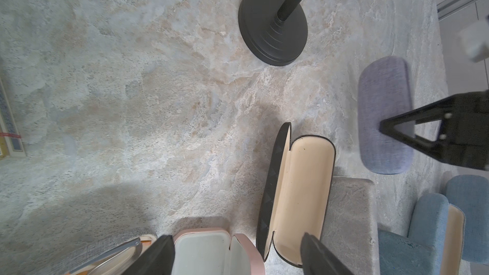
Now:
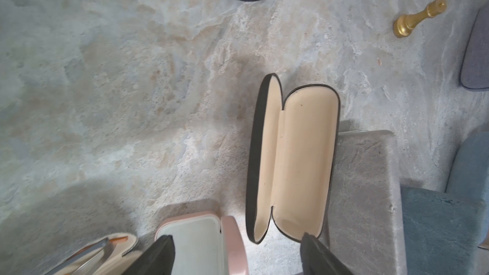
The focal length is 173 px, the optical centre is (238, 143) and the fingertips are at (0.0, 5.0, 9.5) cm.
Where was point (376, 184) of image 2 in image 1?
[360, 220]
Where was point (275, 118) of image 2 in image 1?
[285, 156]
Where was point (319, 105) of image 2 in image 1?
[319, 152]
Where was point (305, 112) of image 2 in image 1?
[307, 155]
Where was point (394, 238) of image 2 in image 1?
[373, 267]
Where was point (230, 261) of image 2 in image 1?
[252, 269]
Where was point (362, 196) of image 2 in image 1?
[349, 229]
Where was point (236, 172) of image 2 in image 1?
[247, 196]
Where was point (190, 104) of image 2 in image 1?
[219, 133]
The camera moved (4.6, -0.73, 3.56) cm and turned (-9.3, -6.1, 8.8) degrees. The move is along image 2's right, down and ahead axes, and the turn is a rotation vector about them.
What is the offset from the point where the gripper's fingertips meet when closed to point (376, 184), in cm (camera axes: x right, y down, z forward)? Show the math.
Same point in image 1: (360, 220)
Lens distortion: small
Without the rotation = (360, 220) rotated by (9.3, 6.1, -8.8) degrees = (392, 172)
Disparity in x = 392 - 376 = 16 px
Pixels from centre = 392 - 238 = 154 px
Depth = (focal length * move right - pixels from centre * move ahead) / disparity = (173 * 4.6 - 154 * 3.56) / 16 = (795.8 - 548.24) / 16 = 247.56 / 16 = 15.5 cm
Right of the camera ≈ 12.5 cm
Down from the camera ≈ 3.4 cm
Offset = (right, down, depth) - fingertips = (12.5, 3.4, 15.5) - (0.0, 5.0, 9.5) = (12.5, -1.6, 6.0) cm
Would the fingertips close on that exact spot? no
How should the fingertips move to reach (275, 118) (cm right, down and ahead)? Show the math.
Same point in image 1: (285, 156)
Lens distortion: small
Without the rotation = (285, 156) rotated by (9.3, 6.1, -8.8) degrees = (305, 119)
Disparity in x = 305 - 275 = 30 px
Pixels from centre = 305 - 238 = 67 px
Depth = (focal length * move right - pixels from centre * move ahead) / disparity = (173 * 4.6 - 67 * 3.56) / 30 = (795.8 - 238.52) / 30 = 557.28 / 30 = 18.6 cm
Right of the camera ≈ 4.0 cm
Down from the camera ≈ -2.5 cm
Offset = (right, down, depth) - fingertips = (4.0, -2.5, 18.6) - (0.0, 5.0, 9.5) = (4.0, -7.5, 9.1) cm
Would the fingertips close on that exact spot? no
